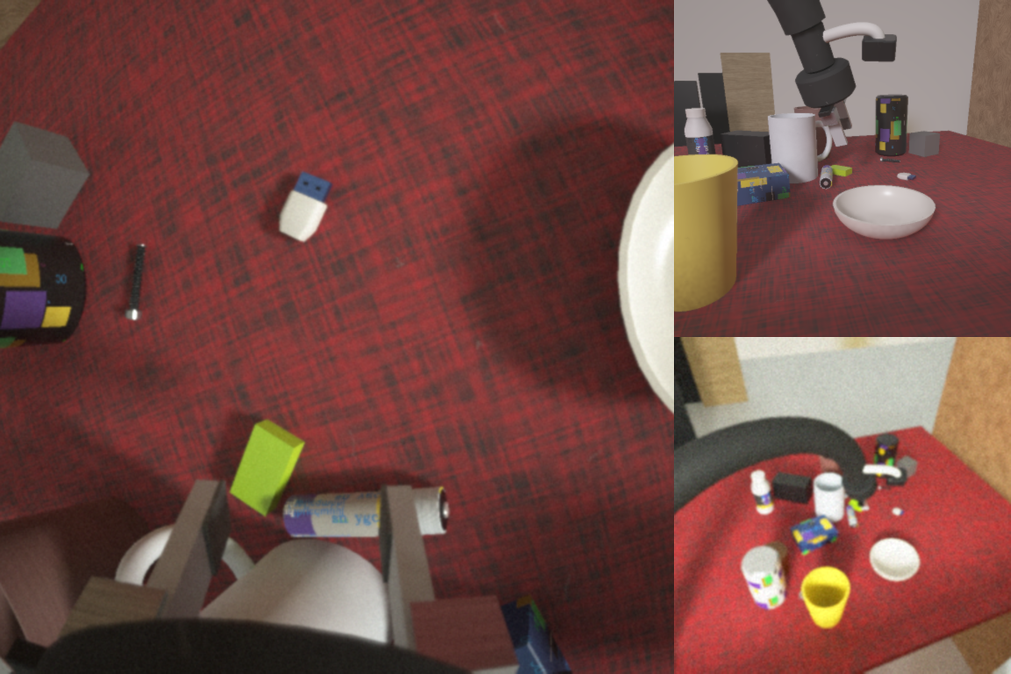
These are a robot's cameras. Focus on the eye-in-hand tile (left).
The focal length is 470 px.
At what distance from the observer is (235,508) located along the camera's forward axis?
21.3cm

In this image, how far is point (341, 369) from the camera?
18.8cm

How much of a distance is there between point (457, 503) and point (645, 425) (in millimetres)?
80

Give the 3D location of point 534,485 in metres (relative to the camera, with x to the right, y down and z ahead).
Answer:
(0.076, 0.057, 0.162)

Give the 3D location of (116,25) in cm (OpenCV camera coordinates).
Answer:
(-14.5, -20.2, 23.4)

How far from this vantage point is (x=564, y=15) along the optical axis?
14.4 cm

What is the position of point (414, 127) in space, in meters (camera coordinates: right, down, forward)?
(0.030, -0.083, 0.172)

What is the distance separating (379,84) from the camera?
0.576 feet

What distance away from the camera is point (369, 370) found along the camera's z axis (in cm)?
18.4

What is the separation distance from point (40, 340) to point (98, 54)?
0.19 meters

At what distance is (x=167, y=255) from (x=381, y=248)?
0.357 ft

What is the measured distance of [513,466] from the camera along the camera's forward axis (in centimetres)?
16.5

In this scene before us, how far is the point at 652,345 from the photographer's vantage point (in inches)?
5.20

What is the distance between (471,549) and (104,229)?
9.70 inches

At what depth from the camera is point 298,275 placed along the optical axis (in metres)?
0.19

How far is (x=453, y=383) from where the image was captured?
0.17m
